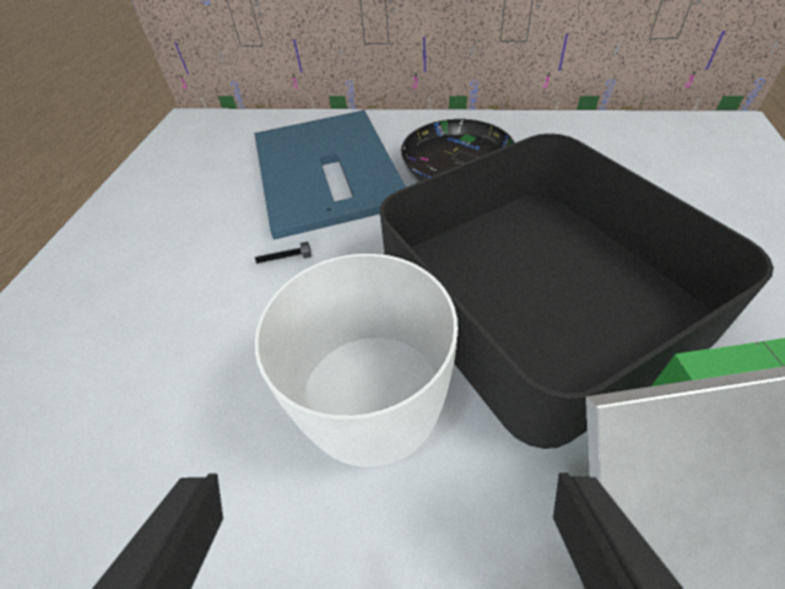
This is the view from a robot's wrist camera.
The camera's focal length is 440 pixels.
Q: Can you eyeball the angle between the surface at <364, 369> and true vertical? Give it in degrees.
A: About 90 deg
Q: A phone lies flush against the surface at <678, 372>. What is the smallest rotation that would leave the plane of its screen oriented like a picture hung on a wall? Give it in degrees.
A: About 1 deg
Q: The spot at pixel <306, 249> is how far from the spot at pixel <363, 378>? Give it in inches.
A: About 5.6 inches
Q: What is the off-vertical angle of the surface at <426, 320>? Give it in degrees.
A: About 5 deg
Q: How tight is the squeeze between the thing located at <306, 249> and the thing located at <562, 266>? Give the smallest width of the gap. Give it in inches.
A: About 2.8 inches
